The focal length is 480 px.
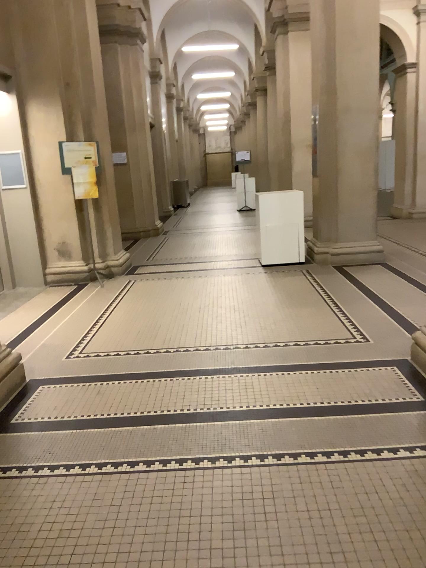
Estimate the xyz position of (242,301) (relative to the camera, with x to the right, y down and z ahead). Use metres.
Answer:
(0.29, 0.20, 4.90)

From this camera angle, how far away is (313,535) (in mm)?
1823

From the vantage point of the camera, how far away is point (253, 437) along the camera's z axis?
247cm

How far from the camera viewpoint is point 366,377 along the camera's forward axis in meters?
3.09

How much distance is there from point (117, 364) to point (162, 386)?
0.57 m

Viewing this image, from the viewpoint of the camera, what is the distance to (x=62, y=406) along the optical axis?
9.68 feet

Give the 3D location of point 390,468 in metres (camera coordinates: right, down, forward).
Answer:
(0.80, 0.84, 2.16)

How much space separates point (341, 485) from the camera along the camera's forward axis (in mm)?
2082

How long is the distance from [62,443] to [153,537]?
880 mm

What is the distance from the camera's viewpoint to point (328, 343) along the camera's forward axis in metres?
3.70

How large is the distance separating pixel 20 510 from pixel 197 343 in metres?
2.00

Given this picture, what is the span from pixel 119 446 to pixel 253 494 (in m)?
0.78

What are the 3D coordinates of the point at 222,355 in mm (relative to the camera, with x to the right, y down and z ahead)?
(61, 553, 3615)

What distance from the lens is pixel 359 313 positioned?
4.35 meters

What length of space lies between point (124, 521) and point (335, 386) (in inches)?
62.3

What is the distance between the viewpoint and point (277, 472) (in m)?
2.19

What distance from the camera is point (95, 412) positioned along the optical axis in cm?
283
